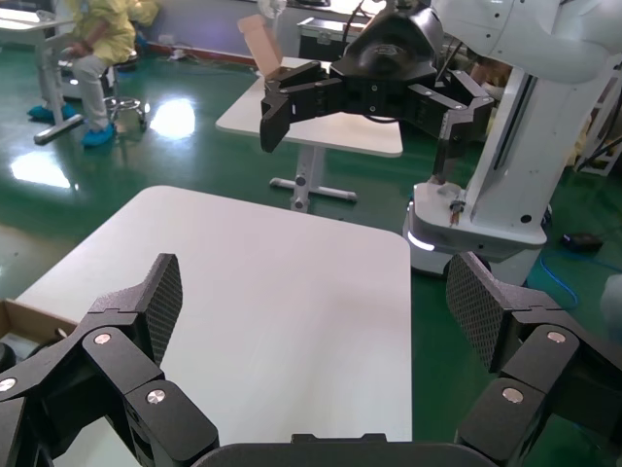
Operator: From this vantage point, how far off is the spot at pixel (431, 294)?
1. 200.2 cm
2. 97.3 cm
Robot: 1
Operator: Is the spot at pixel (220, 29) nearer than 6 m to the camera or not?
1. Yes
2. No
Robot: 1
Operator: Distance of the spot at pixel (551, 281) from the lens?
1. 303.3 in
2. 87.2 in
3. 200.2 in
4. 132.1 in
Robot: 2
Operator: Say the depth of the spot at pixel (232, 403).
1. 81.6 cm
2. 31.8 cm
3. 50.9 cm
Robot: 3
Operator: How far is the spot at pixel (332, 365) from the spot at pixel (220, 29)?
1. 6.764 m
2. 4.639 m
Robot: 2
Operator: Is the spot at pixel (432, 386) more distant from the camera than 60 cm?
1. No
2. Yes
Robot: 2
